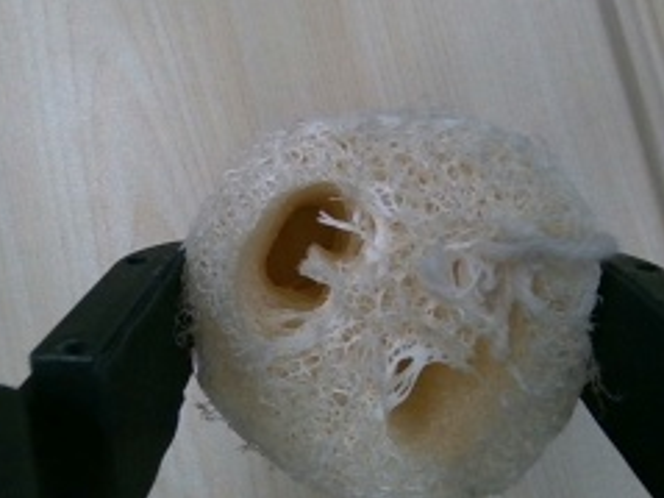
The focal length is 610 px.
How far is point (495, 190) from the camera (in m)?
0.081
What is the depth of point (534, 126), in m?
0.166
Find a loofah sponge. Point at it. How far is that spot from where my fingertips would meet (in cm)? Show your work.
Where the fingertips would meet: at (369, 271), depth: about 11.2 cm
Loofah sponge: at (398, 243), depth: about 8.0 cm
Ahead = object depth - fingertip depth = 8.0 - 11.2 = -3.2 cm
Right of the fingertips: about 0.1 cm
Down from the fingertips: about -0.6 cm
Total distance = sqrt(ahead^2 + right^2 + down^2) = sqrt((-3.2)^2 + 0.1^2 + (-0.6)^2) = 3.3 cm
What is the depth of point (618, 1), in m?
0.168
